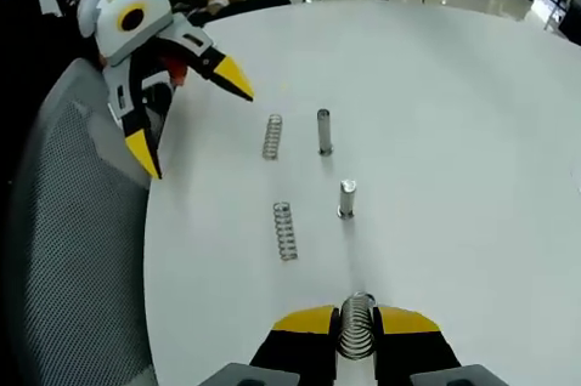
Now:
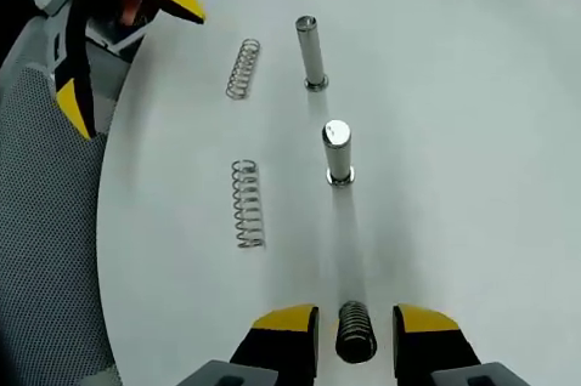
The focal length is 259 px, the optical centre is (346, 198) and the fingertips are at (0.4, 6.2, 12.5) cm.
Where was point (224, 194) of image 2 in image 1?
[266, 226]
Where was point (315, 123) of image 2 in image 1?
[327, 179]
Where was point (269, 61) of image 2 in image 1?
[288, 129]
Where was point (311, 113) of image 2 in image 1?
[324, 171]
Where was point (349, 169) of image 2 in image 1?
[352, 206]
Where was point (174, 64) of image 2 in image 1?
[210, 124]
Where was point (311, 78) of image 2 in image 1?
[323, 146]
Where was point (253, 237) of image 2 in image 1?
[291, 252]
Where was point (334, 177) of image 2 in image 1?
[343, 212]
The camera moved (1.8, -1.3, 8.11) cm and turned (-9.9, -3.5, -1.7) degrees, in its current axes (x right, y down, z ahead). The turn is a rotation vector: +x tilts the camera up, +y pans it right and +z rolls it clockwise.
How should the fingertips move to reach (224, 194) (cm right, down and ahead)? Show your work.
In image 1: (266, 226)
Lens distortion: too large to triangulate
Depth by eye: about 15.5 cm
Right of the camera: about -7.9 cm
Down from the camera: about -0.2 cm
From the fingertips = (right, down, depth) - fingertips = (-7.9, -0.2, 15.5) - (0.4, 6.2, 12.5) = (-8.3, -6.4, 3.0) cm
Between the fingers? no
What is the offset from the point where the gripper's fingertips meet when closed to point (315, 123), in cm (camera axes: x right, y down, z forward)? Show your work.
In image 1: (327, 179)
Lens distortion: small
Corrected for the turn = (327, 179) rotated by (9.9, 3.5, 1.7) degrees = (344, 133)
Disparity in x = 344 - 315 = 29 px
Pixels from centre = 344 - 346 = -2 px
Depth = (focal length * move right - pixels from centre * move ahead) / disparity = (259 * 1.8 - (-2) * 8.11) / 29 = (466.2 - (-16.22)) / 29 = 482.42 / 29 = 16.6 cm
Right of the camera: about -2.1 cm
Down from the camera: about -5.0 cm
From the fingertips = (right, down, depth) - fingertips = (-2.1, -5.0, 16.6) - (0.4, 6.2, 12.5) = (-2.5, -11.2, 4.1) cm
Between the fingers? no
